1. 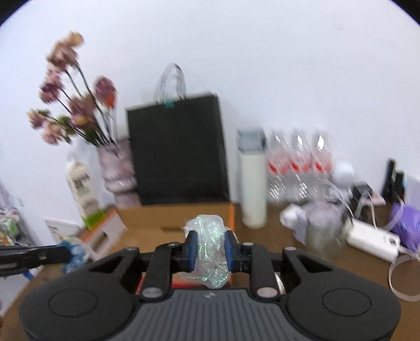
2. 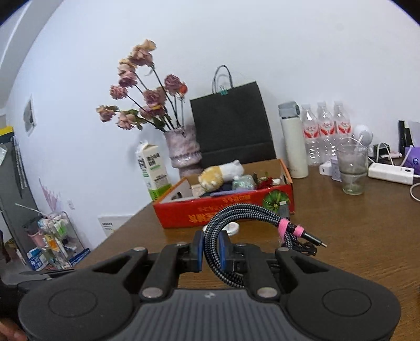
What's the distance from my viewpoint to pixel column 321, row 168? 53.8 centimeters
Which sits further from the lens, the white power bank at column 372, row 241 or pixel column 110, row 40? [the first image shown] Pixel column 110, row 40
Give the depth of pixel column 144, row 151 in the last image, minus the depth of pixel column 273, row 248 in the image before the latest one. 26.2 centimeters
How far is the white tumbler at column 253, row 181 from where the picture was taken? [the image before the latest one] 41.9 centimeters
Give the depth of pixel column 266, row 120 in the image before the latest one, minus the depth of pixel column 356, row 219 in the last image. 20.3 centimeters
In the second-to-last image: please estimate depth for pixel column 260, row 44 40.6 centimeters
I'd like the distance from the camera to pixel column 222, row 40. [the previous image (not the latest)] 42.0 centimeters
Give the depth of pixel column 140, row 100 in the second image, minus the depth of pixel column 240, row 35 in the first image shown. 38.4 centimeters
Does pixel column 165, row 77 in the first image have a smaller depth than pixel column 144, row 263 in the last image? No
